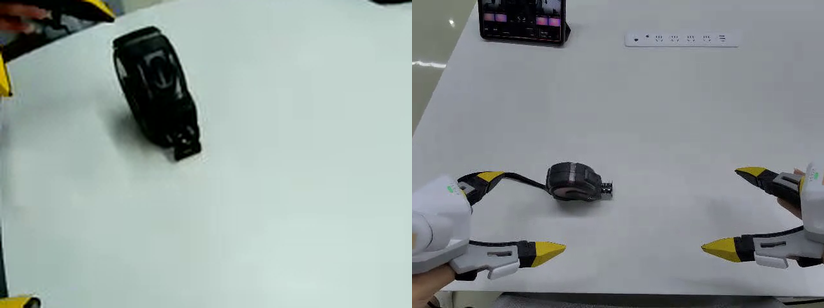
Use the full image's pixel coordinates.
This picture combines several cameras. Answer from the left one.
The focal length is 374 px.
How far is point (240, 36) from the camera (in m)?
0.478
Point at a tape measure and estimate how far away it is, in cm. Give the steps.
Pixel: (157, 85)
Endpoints: (134, 30), (181, 159)
Apparent span = sqrt((181 - 134)^2 + (159 - 30)^2) = 137 px
Physical span ≈ 11.4 cm
Depth = focal length * physical span / apparent span = 374 * 11.4 / 137 = 31.1 cm
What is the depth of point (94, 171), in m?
0.293
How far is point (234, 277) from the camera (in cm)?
20.6
